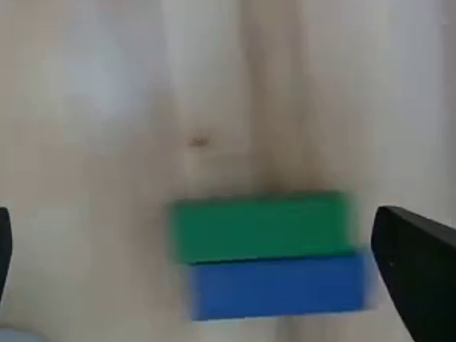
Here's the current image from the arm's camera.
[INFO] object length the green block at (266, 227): 7.1 centimeters
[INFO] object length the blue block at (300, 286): 6.9 centimeters
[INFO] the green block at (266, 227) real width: 2.4 centimeters
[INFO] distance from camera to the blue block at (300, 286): 19.8 centimeters
